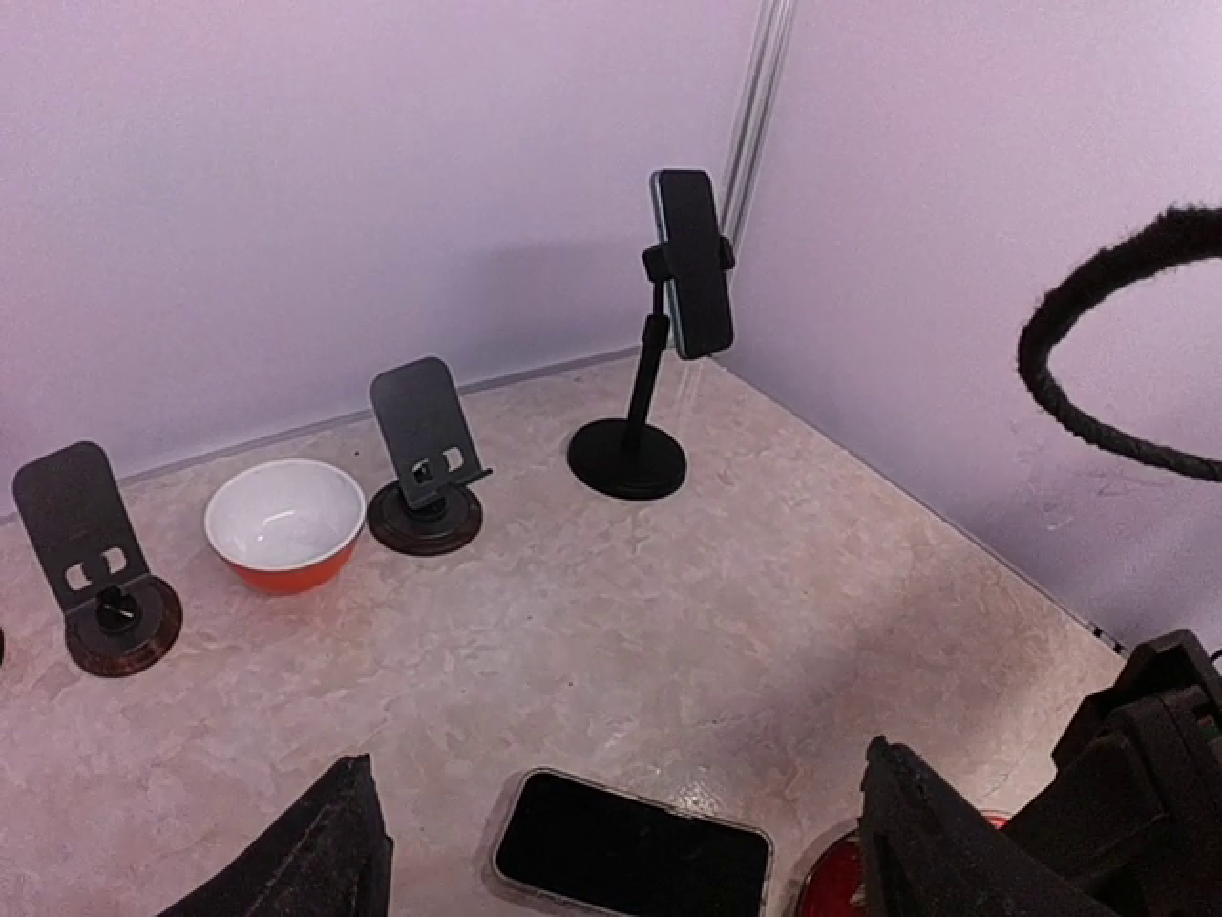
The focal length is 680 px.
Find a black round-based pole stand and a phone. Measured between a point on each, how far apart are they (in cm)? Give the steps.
Black round-based pole stand: at (646, 472), depth ≈ 61.8 cm
Phone: at (684, 209), depth ≈ 48.3 cm
Difference in the image plane ≈ 20.2 cm
Depth difference = 61.8 - 48.3 = 13.5 cm
Straight-line distance = sqrt(difference in the image plane^2 + depth difference^2) = sqrt(20.2^2 + 13.5^2) = 24.3 cm
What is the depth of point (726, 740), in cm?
40.8
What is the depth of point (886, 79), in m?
0.634
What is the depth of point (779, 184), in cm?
79.7
